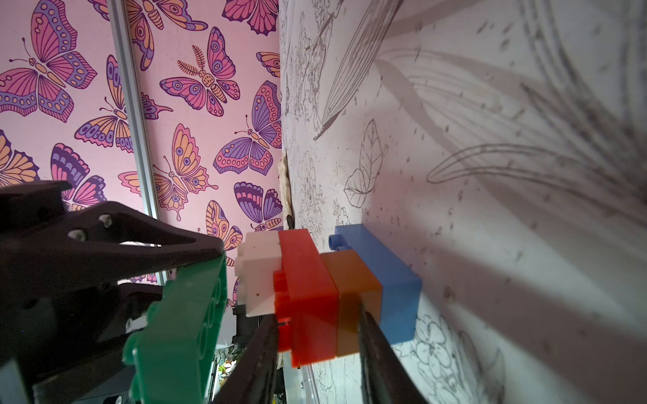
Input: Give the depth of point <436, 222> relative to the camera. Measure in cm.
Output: 9.0 cm
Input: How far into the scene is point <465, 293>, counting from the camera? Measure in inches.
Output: 3.1 in
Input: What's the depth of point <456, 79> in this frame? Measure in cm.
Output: 7.8 cm
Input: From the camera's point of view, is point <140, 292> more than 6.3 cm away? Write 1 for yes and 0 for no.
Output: 1
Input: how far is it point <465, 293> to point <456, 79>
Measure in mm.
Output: 69 mm
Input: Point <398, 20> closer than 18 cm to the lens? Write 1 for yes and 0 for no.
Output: 1
